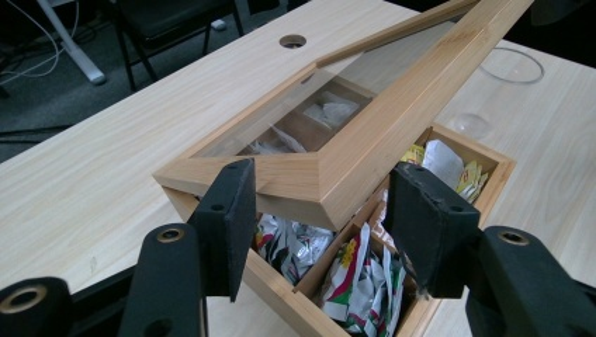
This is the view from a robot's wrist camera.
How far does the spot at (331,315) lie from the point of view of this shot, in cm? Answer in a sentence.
From the lens, the spot at (331,315) is about 20.8 centimeters away.
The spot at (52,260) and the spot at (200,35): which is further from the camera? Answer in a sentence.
Of the two, the spot at (52,260) and the spot at (200,35), the farther is the spot at (200,35).
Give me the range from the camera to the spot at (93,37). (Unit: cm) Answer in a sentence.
The distance between the lens and the spot at (93,37) is 182.2 centimeters.
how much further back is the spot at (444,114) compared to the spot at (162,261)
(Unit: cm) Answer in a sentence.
The difference in camera distance, the spot at (444,114) minus the spot at (162,261), is 36.3 centimeters.
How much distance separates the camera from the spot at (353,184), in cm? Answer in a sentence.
From where the picture was taken, the spot at (353,184) is about 8.9 centimeters away.
